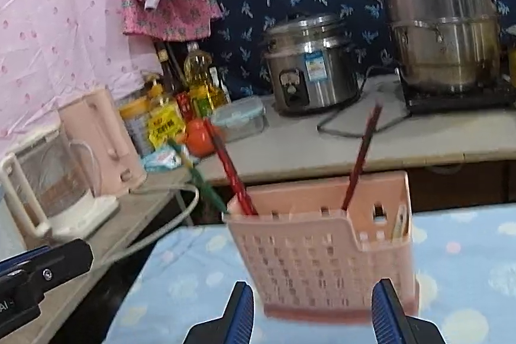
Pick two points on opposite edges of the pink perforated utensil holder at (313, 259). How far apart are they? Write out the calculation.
Physical span ~ 15.8 cm
Edge pixels: (314, 180), (328, 320)
Apparent span = sqrt((328 - 314)**2 + (320 - 180)**2) = 141 px
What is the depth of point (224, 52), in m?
1.252
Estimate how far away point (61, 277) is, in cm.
14.9
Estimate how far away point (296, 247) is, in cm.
35.6
